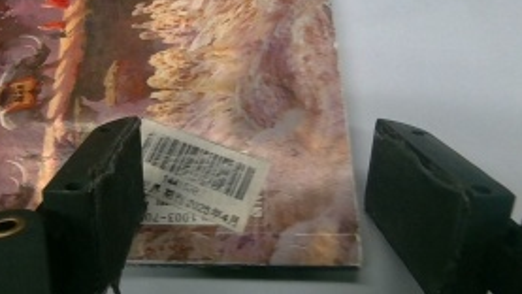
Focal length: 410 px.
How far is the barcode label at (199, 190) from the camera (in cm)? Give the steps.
Real span ≈ 2.4 cm
Edge pixels: (196, 225), (205, 140)
Span in the image = √((205 - 196)² + (225 - 140)²) = 85 px
Distance = focal length · real span / span in the image = 410 · 2.4 / 85 = 11.6 cm
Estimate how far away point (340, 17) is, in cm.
13.8
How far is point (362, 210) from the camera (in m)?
0.10
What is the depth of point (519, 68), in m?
0.12
